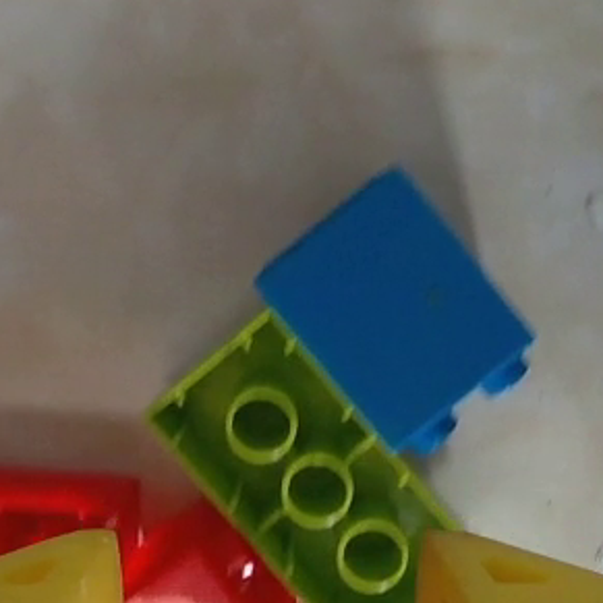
Jaw opening for the blue brick located at (382, 295) (inches)?
Around 1.2 inches
How far do you reckon the blue brick located at (382, 295) is from the lime green brick located at (332, 508) (inches)?
Around 1.7 inches
Please report the distance between the lens and the lime green brick located at (332, 508). [inches]
Around 5.9 inches
